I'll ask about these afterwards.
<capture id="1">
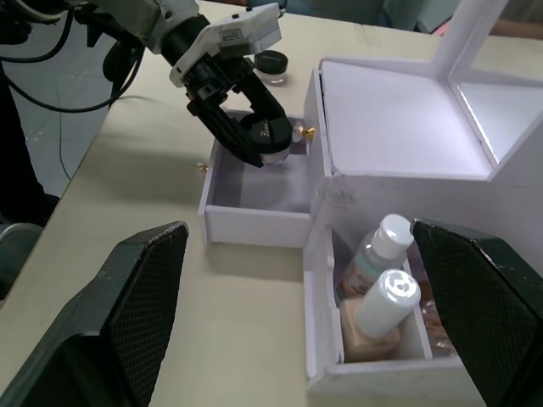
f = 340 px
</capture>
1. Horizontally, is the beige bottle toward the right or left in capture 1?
Right.
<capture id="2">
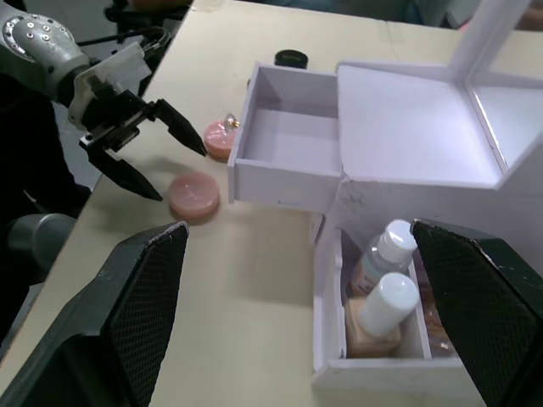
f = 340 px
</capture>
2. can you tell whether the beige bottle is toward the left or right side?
Right.
